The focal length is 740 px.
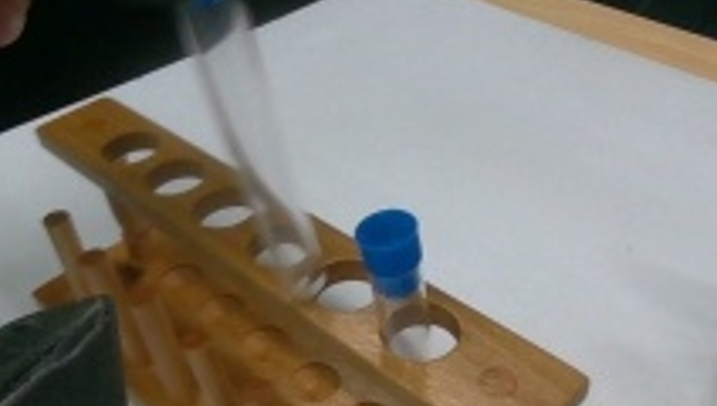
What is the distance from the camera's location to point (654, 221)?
0.368 meters

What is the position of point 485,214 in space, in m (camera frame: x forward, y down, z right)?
(0.383, 0.007, 0.067)

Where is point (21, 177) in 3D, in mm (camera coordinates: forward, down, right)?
(444, -13, -194)

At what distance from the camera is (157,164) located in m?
0.284

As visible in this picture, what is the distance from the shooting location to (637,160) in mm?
412

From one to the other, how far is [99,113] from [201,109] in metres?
0.175

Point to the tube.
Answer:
(245, 82)

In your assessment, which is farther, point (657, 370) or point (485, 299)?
point (485, 299)

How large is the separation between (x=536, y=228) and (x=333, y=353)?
0.189m

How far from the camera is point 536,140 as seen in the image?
436mm

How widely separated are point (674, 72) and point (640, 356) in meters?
0.260

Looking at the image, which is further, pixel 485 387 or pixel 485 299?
pixel 485 299

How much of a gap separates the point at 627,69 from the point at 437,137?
0.153m

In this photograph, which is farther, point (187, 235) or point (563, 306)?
point (563, 306)

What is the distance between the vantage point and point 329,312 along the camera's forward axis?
0.704ft

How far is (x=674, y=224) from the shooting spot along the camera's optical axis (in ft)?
1.199

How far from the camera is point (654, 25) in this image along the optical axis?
23.22 inches

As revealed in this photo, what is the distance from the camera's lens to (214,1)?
160 mm

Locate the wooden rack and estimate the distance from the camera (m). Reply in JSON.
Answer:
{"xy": [488, 387], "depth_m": 0.189}
